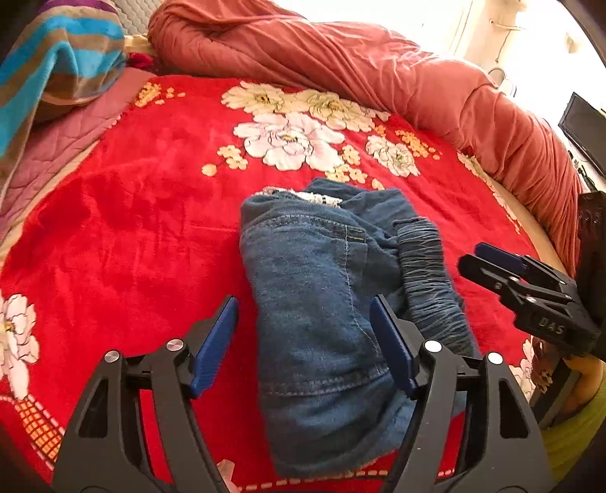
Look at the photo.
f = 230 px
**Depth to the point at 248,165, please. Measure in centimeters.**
24.7 centimeters

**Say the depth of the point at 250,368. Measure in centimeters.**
12.9 centimeters

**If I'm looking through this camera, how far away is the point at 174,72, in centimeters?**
41.3 centimeters

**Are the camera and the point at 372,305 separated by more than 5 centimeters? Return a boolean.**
true

